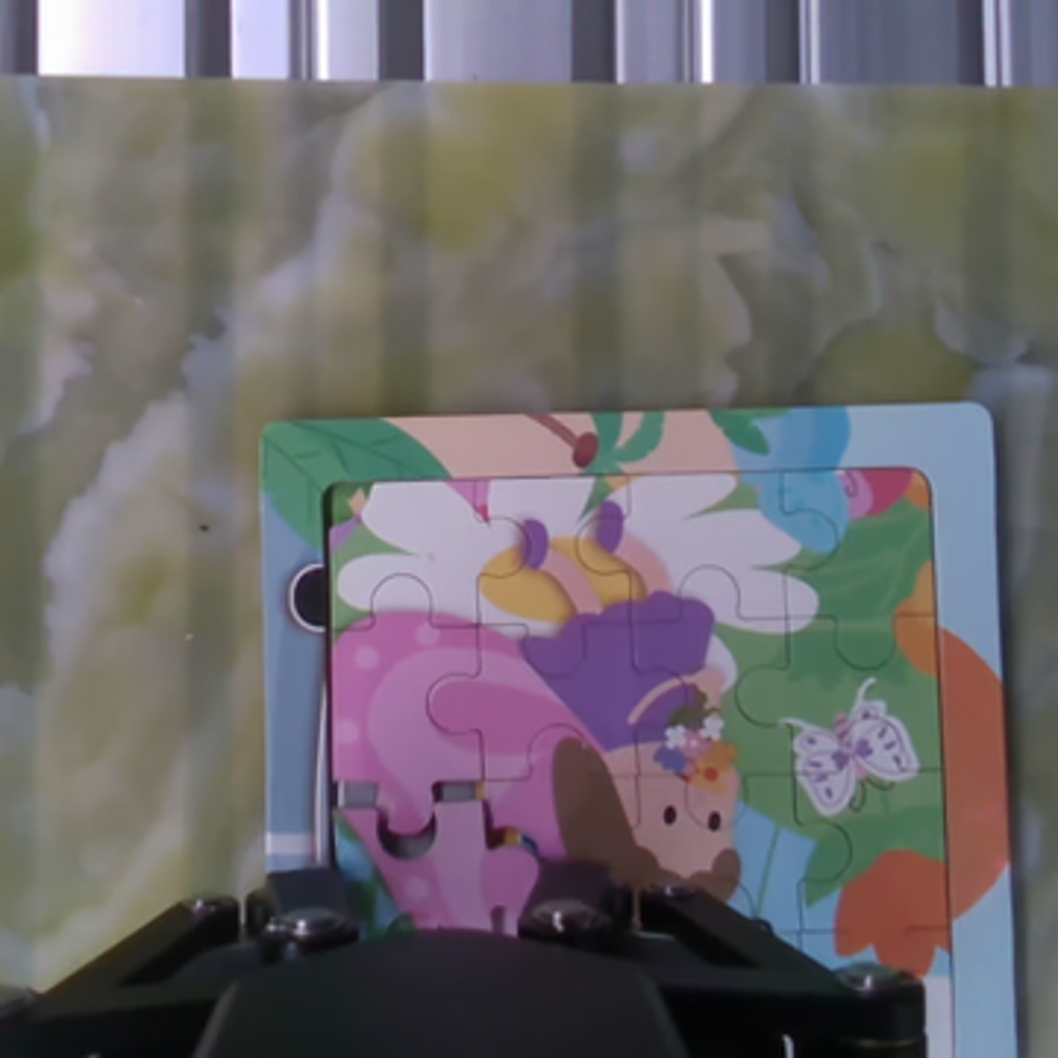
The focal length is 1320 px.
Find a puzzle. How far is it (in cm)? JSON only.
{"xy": [633, 630], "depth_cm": 26.3}
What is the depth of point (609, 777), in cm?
26.2
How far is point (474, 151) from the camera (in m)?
0.273
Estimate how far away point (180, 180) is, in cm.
27.2
